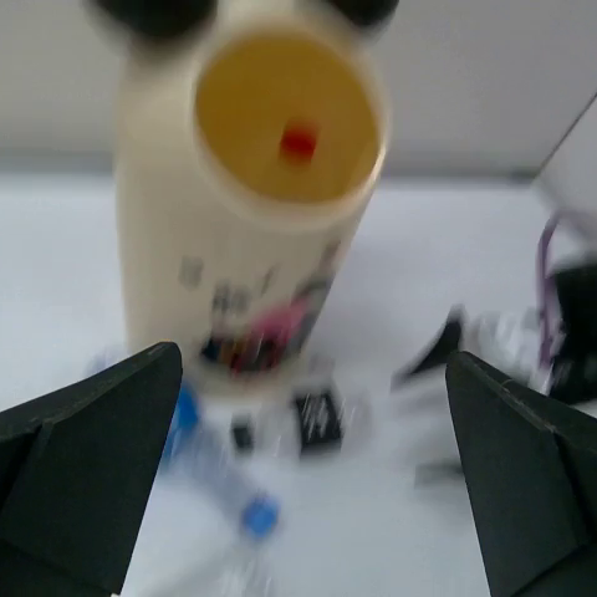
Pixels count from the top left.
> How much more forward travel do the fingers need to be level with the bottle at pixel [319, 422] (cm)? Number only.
12.1
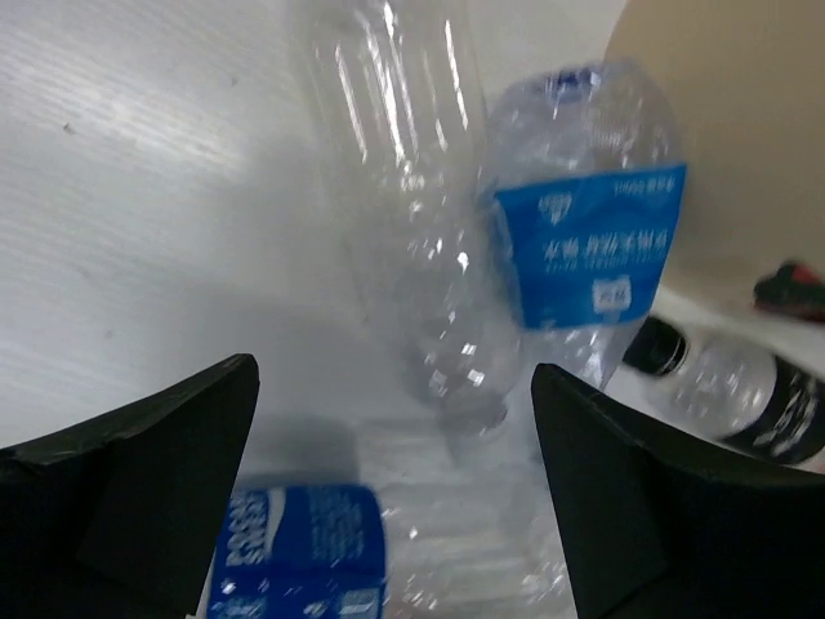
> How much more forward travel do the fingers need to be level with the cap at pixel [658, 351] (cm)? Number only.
7.1
